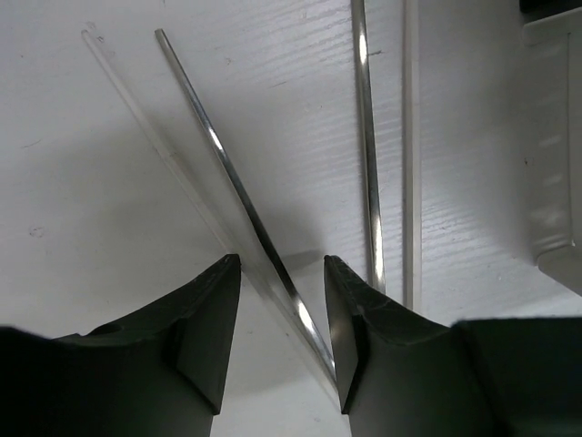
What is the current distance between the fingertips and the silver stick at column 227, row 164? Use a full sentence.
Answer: The gap from the gripper tips to the silver stick at column 227, row 164 is around 4.5cm.
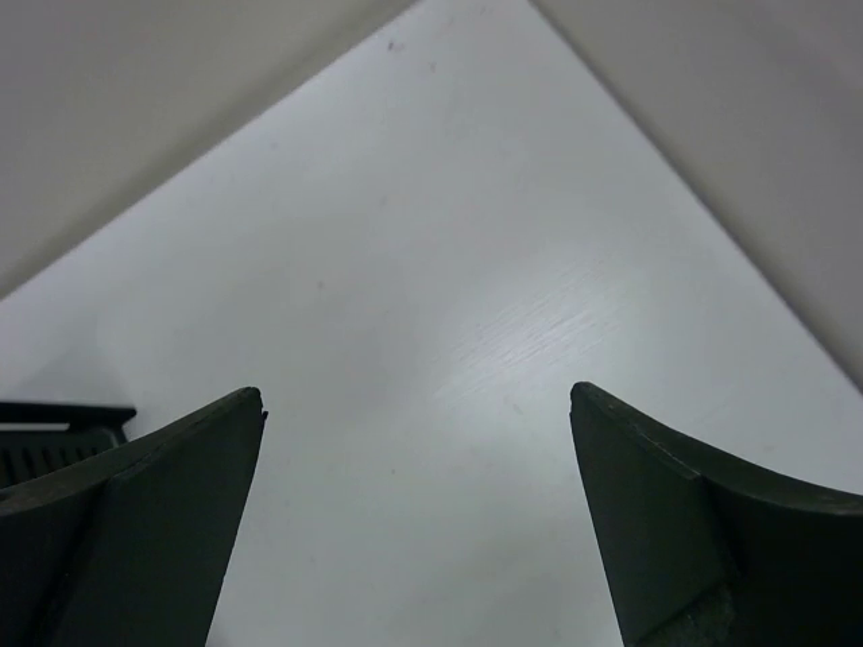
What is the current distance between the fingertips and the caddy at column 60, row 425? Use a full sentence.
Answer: The gap from the gripper tips to the caddy at column 60, row 425 is around 35.6cm.
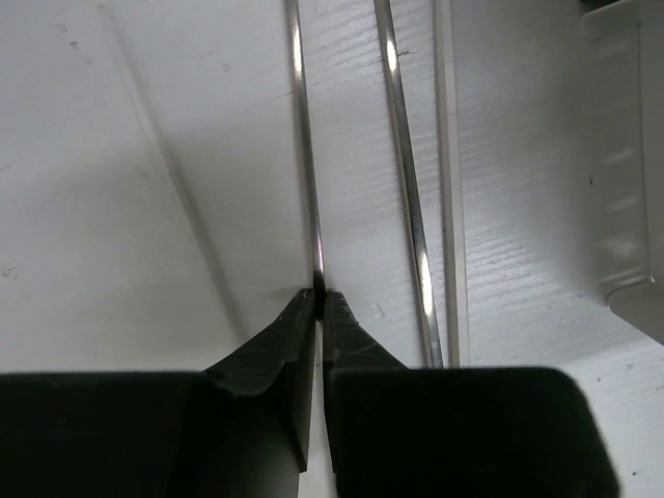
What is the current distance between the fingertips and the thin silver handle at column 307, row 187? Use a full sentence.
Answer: The gap from the gripper tips to the thin silver handle at column 307, row 187 is around 4.1cm.
